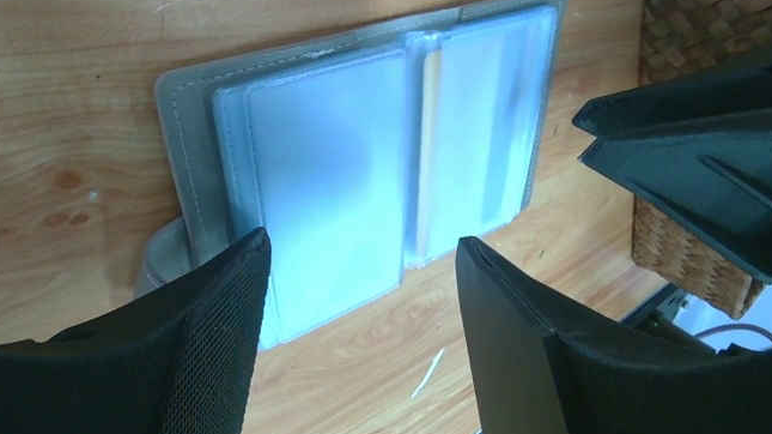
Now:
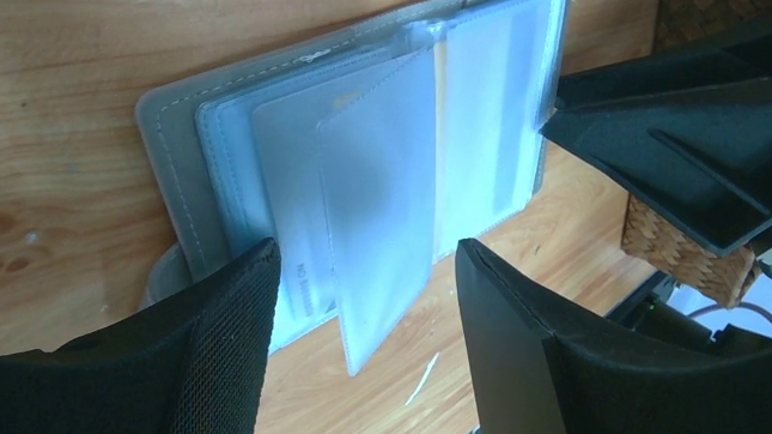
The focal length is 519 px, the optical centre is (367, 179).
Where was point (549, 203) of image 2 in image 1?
[554, 208]
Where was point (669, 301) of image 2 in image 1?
[675, 320]
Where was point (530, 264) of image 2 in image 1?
[535, 268]
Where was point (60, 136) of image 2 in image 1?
[124, 106]
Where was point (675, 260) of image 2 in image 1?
[681, 275]
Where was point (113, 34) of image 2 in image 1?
[174, 20]
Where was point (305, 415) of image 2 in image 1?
[316, 395]
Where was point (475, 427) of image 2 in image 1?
[477, 430]
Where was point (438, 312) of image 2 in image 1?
[445, 306]
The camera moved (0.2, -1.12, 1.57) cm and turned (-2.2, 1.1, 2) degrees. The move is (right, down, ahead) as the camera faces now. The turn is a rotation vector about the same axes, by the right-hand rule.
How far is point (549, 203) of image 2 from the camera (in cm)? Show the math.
In image 1: (554, 208)
Lens distortion: small
Corrected for the turn = (554, 208) rotated by (2.2, -1.1, -2) degrees = (543, 182)
Shift in y = 182 - 203 = -21 px
Pixels from centre = 182 - 179 = 3 px
Depth = (focal length × move down - pixels from centre × move ahead) / shift = (519 × (-1.12) - 3 × 1.57) / (-21) = (-581.28 - 4.71) / (-21) = -585.99 / (-21) = 27.9 cm
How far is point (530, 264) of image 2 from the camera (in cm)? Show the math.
In image 1: (535, 268)
Lens distortion: small
Corrected for the turn = (535, 268) rotated by (2.2, -1.1, -2) degrees = (526, 241)
Shift in y = 241 - 264 = -23 px
Pixels from centre = 241 - 179 = 62 px
Depth = (focal length × move down - pixels from centre × move ahead) / shift = (519 × (-1.12) - 62 × 1.57) / (-23) = (-581.28 - 97.34) / (-23) = -678.62 / (-23) = 29.5 cm
